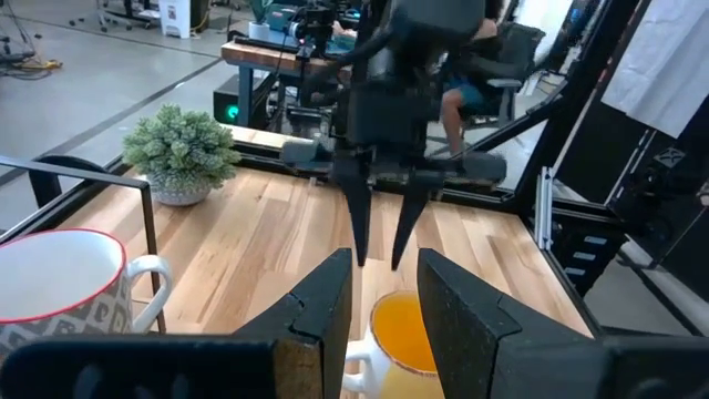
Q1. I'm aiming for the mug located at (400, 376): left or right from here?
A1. right

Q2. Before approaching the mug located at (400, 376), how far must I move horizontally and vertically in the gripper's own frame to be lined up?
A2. 0.9 inches right, then 6.5 inches down

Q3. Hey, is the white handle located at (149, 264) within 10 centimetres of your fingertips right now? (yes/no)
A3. no

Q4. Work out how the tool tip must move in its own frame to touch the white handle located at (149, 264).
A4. 6.4 inches left, then 3.0 inches down, then 5.2 inches forward

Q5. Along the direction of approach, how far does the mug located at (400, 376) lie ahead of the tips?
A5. around 4.6 inches

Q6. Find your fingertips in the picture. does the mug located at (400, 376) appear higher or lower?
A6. lower

